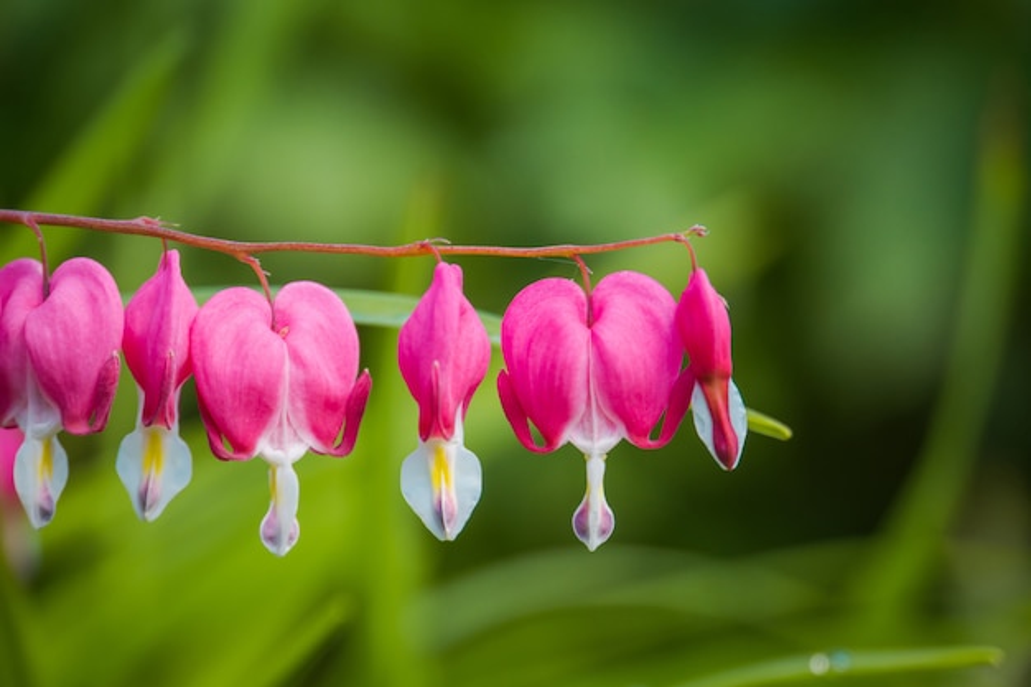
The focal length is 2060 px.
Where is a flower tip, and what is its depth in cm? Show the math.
Pixel: (593, 508)
Edge pixels: (592, 551), (595, 457)
Span in pixels = √((595 - 592)² + (551 - 457)²) = 94 px
Physical span ≈ 1.0 cm
Depth = focal length · physical span / span in pixels = 2060 · 1.0 / 94 = 21.9 cm
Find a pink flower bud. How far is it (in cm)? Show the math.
Pixel: (443, 401)
Edge pixels: (443, 266), (443, 539)
Span in pixels = 539 - 266 = 273 px
Physical span ≈ 3.0 cm
Depth = focal length · physical span / span in pixels = 2060 · 3.0 / 273 = 22.6 cm
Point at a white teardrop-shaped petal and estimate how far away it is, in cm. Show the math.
Pixel: (442, 485)
Edge pixels: (437, 440), (448, 539)
Span in pixels = √((448 - 437)² + (539 - 440)²) = 100 px
Physical span ≈ 1.1 cm
Depth = focal length · physical span / span in pixels = 2060 · 1.1 / 100 = 22.7 cm
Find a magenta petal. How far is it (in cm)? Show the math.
Pixel: (633, 351)
Edge pixels: (629, 272), (638, 443)
Span in pixels = √((638 - 629)² + (443 - 272)²) = 171 px
Physical span ≈ 1.9 cm
Depth = focal length · physical span / span in pixels = 2060 · 1.9 / 171 = 22.9 cm
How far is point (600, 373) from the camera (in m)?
0.23
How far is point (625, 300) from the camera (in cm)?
23.0
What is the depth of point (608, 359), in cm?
22.6
